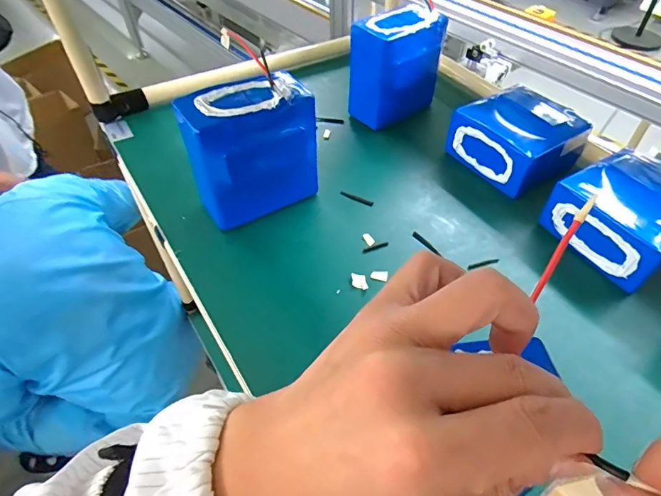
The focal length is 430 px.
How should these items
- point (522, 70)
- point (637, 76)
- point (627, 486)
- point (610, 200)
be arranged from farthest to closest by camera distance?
point (522, 70), point (637, 76), point (610, 200), point (627, 486)

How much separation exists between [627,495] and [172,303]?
42.11 inches

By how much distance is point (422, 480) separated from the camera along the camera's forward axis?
120 millimetres

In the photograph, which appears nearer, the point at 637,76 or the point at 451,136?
the point at 451,136

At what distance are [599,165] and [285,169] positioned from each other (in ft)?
1.29

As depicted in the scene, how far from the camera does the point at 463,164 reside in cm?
64.1

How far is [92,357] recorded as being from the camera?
0.92 metres

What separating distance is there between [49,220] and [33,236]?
5.6cm

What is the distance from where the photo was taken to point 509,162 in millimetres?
563

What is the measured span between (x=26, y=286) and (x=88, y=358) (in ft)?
0.61

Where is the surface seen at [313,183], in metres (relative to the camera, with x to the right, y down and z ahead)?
(-0.021, -0.087, 0.587)

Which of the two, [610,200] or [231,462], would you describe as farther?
[610,200]

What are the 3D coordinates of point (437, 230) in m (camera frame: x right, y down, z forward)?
(0.141, -0.023, 0.555)

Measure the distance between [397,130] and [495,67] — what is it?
2.569 feet

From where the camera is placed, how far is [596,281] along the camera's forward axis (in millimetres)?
497

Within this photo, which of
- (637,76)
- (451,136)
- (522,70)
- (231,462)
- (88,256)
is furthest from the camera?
(522,70)

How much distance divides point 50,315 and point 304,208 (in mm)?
559

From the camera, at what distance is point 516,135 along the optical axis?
563mm

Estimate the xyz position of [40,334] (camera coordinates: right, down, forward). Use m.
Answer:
(-0.509, 0.152, 0.811)

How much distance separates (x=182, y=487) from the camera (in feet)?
0.59

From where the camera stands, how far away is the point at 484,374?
5.61 inches

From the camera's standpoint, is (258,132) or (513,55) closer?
(258,132)

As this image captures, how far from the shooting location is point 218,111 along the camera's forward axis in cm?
47.8
